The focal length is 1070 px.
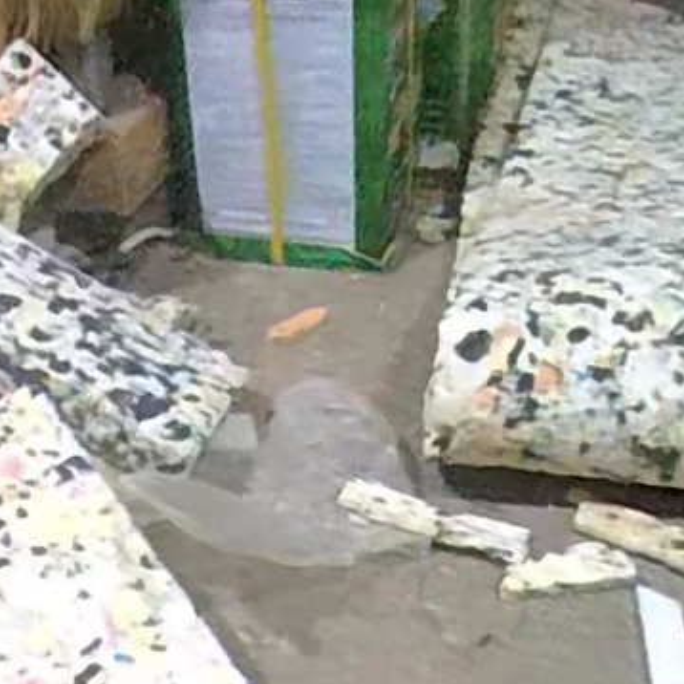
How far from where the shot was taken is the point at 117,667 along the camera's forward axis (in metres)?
0.631

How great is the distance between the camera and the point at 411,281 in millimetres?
1212

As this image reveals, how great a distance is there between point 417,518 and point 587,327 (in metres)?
0.190

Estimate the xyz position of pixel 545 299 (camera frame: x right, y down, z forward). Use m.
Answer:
(0.154, -0.032, 0.835)

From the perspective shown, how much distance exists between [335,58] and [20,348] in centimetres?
46.1

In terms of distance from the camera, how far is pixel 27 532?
0.704 metres

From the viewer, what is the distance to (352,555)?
791 mm

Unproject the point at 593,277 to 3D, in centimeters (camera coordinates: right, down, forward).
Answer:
(19.7, -4.9, 86.8)

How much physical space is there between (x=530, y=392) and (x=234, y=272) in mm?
502

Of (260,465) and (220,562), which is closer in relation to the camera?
(220,562)

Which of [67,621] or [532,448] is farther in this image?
[532,448]

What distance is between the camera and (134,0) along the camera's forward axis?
1.110 m

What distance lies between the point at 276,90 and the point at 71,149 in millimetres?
236

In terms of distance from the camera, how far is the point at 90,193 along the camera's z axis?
3.821ft

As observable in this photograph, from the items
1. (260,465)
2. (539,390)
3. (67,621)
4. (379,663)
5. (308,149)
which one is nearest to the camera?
(67,621)

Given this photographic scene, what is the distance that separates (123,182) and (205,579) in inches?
21.66

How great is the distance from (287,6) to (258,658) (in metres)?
0.651

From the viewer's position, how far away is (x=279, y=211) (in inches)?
47.85

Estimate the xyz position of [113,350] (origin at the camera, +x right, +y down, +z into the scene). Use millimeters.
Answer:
(-189, 7, 876)

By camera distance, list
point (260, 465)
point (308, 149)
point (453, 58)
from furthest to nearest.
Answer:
point (453, 58) → point (308, 149) → point (260, 465)

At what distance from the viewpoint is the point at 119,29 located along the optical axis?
113.8 centimetres

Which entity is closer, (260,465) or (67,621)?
(67,621)

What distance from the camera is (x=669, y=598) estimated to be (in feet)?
2.486
